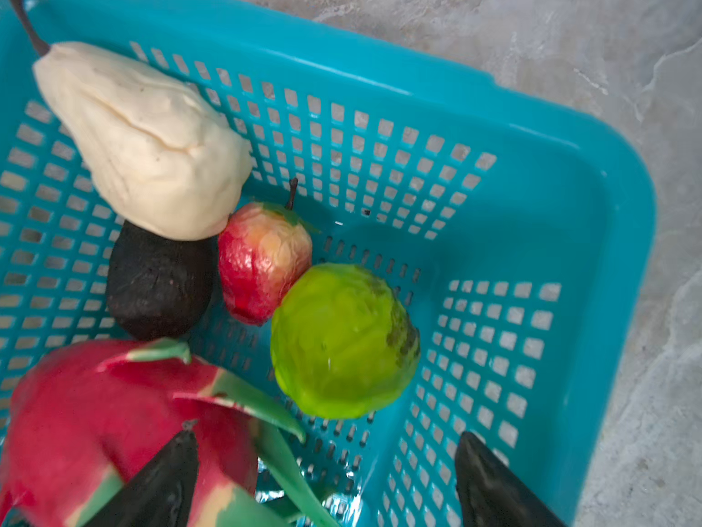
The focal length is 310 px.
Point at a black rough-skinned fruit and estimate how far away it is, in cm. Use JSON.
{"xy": [162, 271], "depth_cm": 16.7}
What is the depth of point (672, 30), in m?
0.203
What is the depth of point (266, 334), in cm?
20.7
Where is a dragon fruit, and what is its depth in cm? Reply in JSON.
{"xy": [107, 398], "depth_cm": 13.3}
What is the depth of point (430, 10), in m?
0.217
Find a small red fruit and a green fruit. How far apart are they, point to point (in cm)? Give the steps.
Small red fruit: at (265, 243), depth ≈ 16.1 cm
Green fruit: at (344, 341), depth ≈ 13.0 cm
Difference in the image plane ≈ 5.7 cm
Depth difference = 16.1 - 13.0 = 3.1 cm
Total distance = √(difference in the image plane² + depth difference²) = √(5.7² + 3.1²) = 6.5 cm
